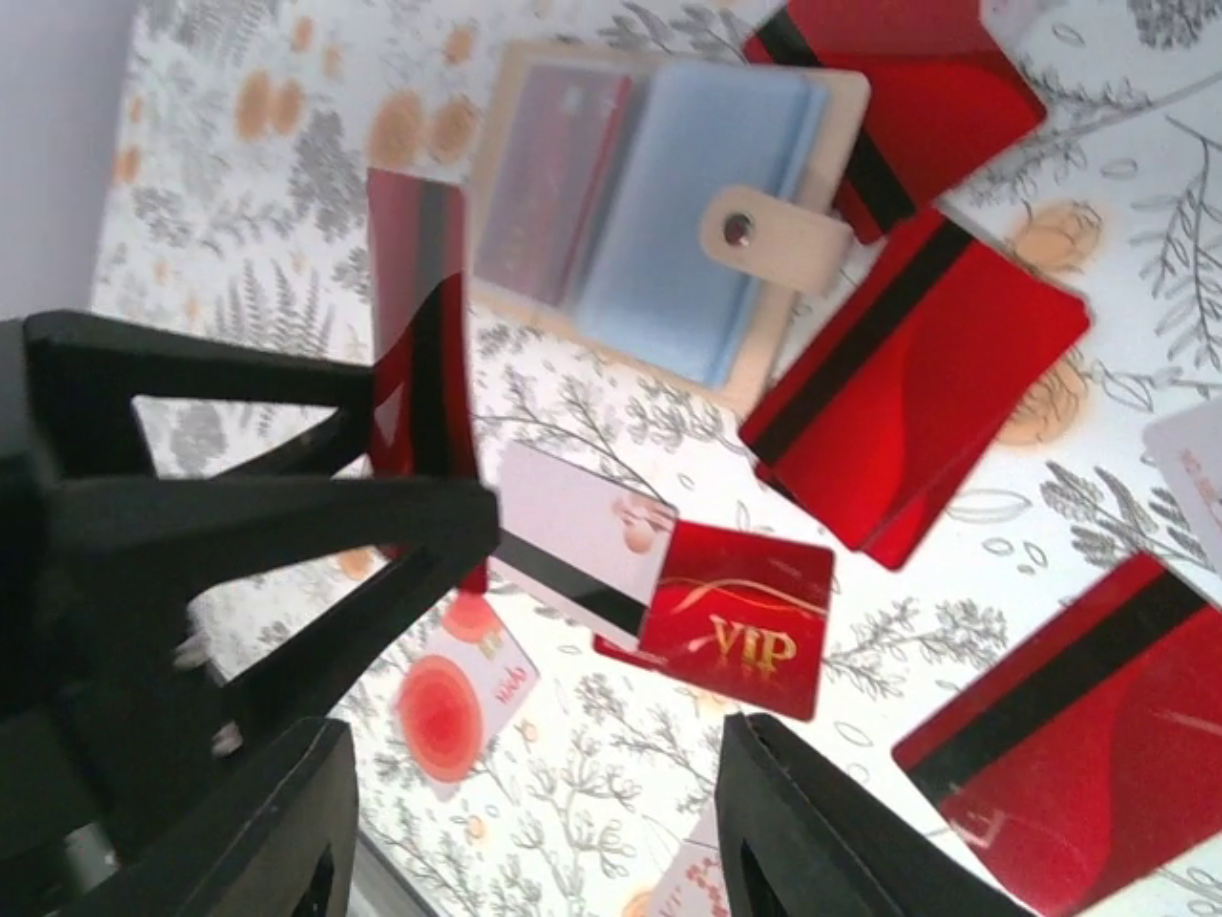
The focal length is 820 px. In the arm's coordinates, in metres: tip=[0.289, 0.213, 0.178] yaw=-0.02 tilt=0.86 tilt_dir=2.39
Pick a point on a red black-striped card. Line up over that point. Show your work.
Red black-striped card: at (422, 444)
Where the gripper would land: (964, 629)
Error right in the image ~ -0.062 m
Error up in the image ~ 0.044 m
Image right, in the arm's axes = (cos(yaw), sin(yaw)) = (cos(-0.02), sin(-0.02)) = (1.000, -0.020)
Image up, in the arm's axes = (-sin(yaw), cos(yaw)) = (0.020, 1.000)
Move = error right * image right + error up * image up = -0.062 * (1.000, -0.020) + 0.044 * (0.020, 1.000) = (-0.061, 0.045) m
New position = tip + move = (0.289, 0.213) + (-0.061, 0.045) = (0.228, 0.258) m
Distance to move = sqrt((-0.061)**2 + 0.045**2) = 0.076 m
Lined up to begin with (within 0.02 m)? 0.076 >= 0.02, so no
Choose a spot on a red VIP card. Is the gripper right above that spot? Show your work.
Red VIP card: at (1137, 730)
Where the gripper would land: (964, 629)
Error right in the image ~ 0.037 m
Error up in the image ~ -0.021 m
Image right, in the arm's axes = (cos(yaw), sin(yaw)) = (cos(-0.02), sin(-0.02)) = (1.000, -0.020)
Image up, in the arm's axes = (-sin(yaw), cos(yaw)) = (0.020, 1.000)
Move = error right * image right + error up * image up = 0.037 * (1.000, -0.020) + (-0.021) * (0.020, 1.000) = (0.037, -0.022) m
New position = tip + move = (0.289, 0.213) + (0.037, -0.022) = (0.326, 0.191) m
Distance to move = sqrt(0.037**2 + (-0.022)**2) = 0.043 m
Lined up (within 0.02 m)? 0.043 >= 0.02, so no
